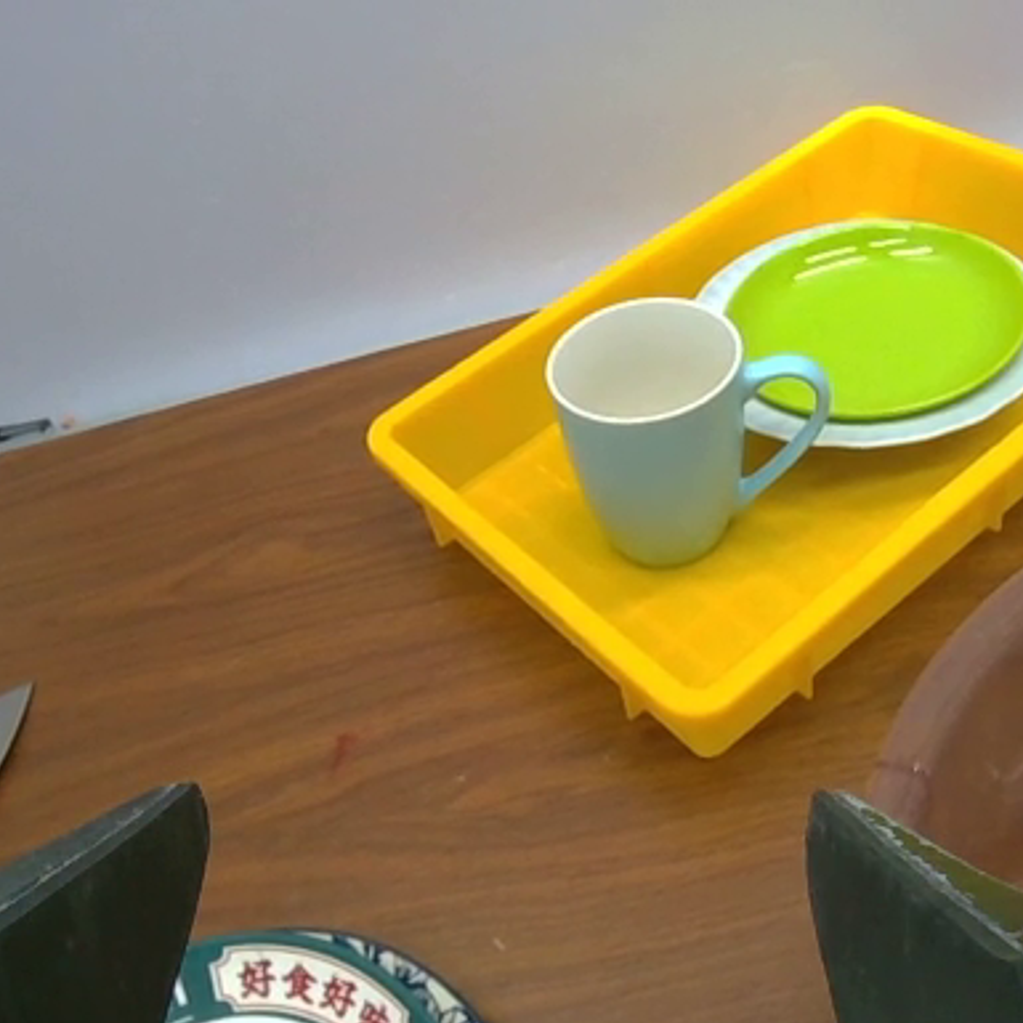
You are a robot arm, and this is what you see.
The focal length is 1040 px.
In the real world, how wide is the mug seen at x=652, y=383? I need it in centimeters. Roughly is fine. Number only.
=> 11
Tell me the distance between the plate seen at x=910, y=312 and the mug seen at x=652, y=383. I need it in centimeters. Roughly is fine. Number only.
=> 16
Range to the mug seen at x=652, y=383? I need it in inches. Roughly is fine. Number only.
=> 18
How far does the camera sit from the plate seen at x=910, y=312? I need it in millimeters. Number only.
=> 524
